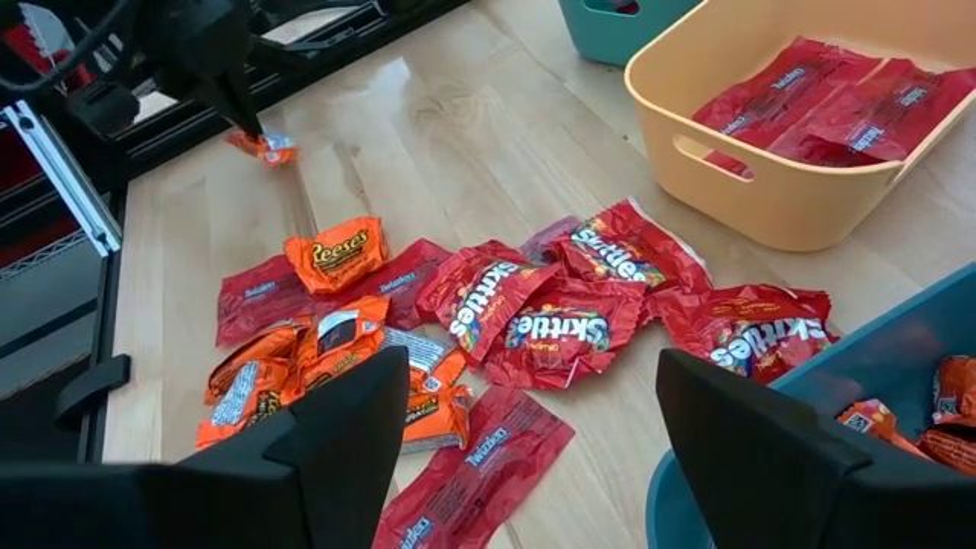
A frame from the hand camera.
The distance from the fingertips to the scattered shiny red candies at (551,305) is 17.1 centimetres.
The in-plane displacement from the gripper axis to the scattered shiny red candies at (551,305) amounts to 2.3 centimetres right and 5.7 centimetres down.
